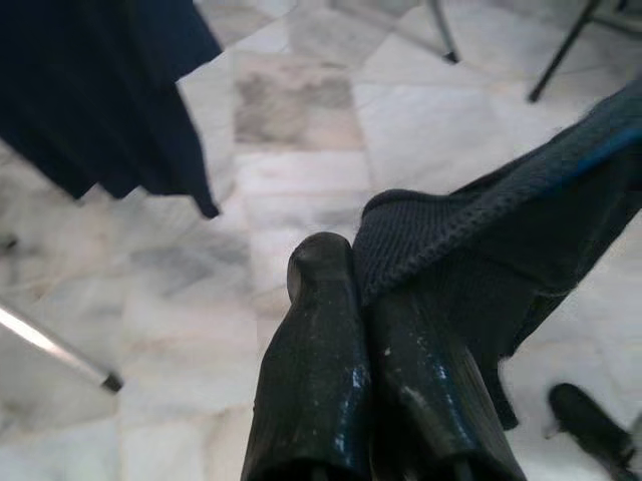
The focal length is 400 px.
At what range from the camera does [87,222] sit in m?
0.89

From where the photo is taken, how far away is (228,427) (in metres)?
0.68

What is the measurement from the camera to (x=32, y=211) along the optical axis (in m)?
0.91

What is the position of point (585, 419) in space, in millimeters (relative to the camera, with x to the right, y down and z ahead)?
(404, 270, 609)

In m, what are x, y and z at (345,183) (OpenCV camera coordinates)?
(0.054, -0.129, 0.880)

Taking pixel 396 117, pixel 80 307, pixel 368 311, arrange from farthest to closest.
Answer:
1. pixel 396 117
2. pixel 80 307
3. pixel 368 311

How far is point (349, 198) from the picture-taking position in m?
0.86

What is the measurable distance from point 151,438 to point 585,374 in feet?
2.43

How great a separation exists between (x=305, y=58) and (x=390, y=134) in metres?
0.35

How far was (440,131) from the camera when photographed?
0.92 m

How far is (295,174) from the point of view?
90.1 centimetres

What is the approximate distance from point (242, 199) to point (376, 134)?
1.130ft

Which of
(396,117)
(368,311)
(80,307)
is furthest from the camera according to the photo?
(396,117)

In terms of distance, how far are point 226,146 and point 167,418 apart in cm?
59.6

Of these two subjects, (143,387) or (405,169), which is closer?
(143,387)

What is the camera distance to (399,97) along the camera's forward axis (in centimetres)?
97.6

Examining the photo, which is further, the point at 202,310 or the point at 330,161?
the point at 330,161

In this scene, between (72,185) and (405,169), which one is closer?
(72,185)

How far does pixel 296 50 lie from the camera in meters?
1.09

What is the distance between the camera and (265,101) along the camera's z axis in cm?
101.0

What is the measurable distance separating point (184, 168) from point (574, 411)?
0.70 meters

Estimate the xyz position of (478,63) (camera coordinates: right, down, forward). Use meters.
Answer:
(0.399, -0.453, 1.005)

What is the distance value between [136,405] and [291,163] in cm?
57.4
